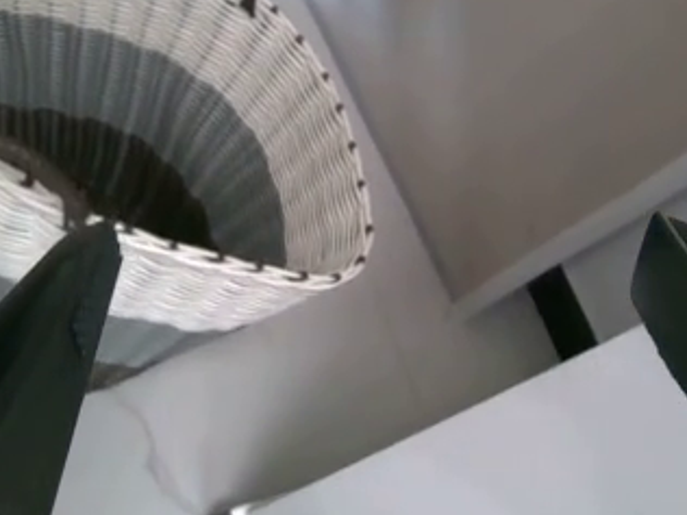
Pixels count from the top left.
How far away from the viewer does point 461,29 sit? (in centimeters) 123.0
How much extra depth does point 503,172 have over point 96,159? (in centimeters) 29.8
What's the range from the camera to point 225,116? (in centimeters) 79.9
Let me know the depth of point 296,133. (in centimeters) 73.7
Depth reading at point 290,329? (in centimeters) 107.6
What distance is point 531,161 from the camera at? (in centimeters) 115.5
